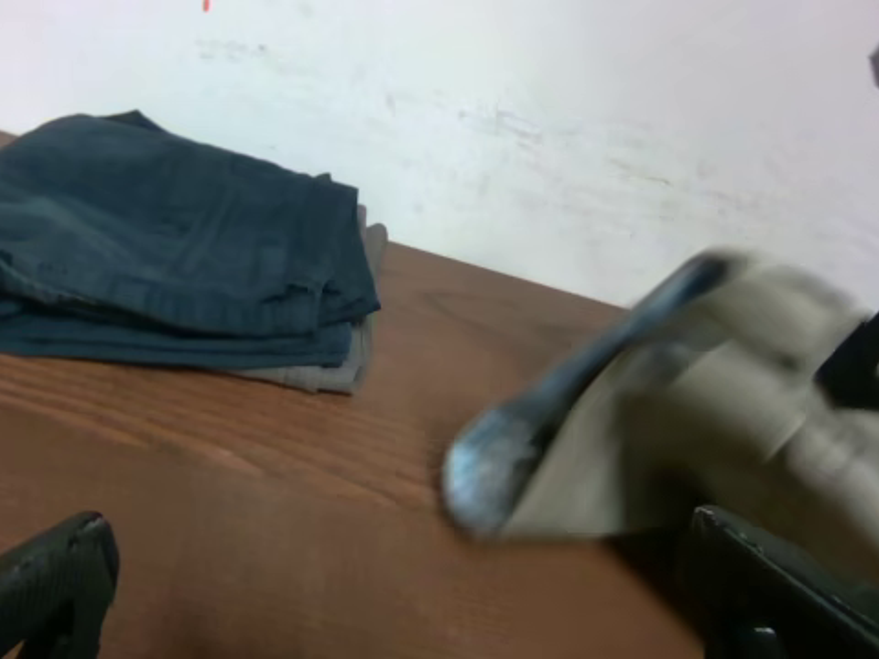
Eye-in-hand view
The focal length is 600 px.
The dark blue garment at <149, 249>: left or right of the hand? left
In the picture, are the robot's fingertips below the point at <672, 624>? no
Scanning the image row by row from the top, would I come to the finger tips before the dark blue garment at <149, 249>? no
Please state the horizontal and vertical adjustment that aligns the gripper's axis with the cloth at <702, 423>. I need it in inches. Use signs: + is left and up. (-5.5, -3.4)
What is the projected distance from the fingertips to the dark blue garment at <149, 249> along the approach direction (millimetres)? 294
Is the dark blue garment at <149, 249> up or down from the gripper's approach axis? down
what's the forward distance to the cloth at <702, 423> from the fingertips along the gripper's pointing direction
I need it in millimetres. 156
